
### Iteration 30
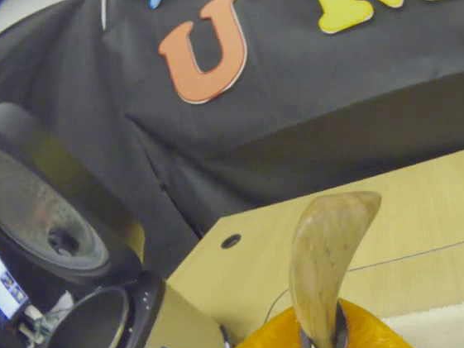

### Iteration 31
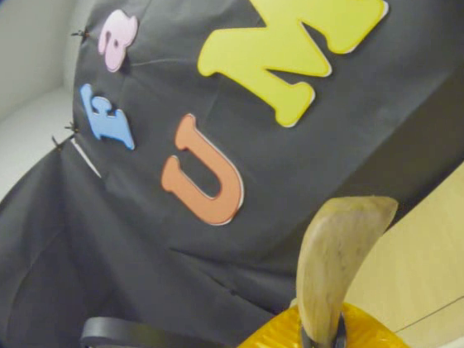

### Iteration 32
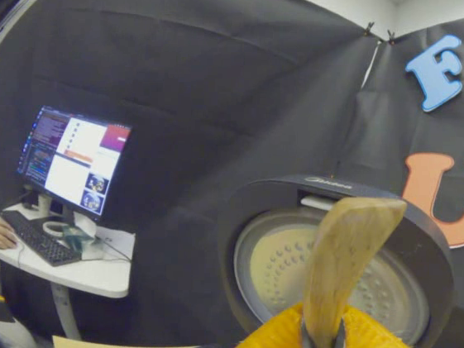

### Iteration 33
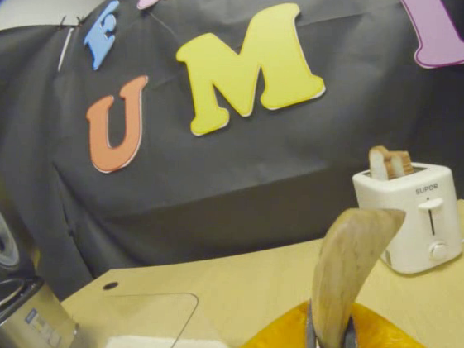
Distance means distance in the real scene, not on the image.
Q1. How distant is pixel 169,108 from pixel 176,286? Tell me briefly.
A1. Best guess: 51.2cm.

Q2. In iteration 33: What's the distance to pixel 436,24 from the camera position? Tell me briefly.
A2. Approximately 37.6cm.

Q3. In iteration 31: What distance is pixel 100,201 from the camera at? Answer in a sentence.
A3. Pixel 100,201 sits about 110.8cm away.

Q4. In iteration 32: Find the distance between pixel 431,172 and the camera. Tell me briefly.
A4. About 62.9cm.

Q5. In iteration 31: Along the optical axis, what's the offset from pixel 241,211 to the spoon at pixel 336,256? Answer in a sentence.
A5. My estimate is -68.1cm.

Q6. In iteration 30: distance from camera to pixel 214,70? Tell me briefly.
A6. Roughly 67.1cm from the viewpoint.

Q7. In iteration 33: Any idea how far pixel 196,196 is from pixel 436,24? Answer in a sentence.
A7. I'd say 73.3cm.

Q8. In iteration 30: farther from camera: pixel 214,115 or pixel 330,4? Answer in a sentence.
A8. My answer is pixel 214,115.

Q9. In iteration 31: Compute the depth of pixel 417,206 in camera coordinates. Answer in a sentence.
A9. It's about 51.0cm away.

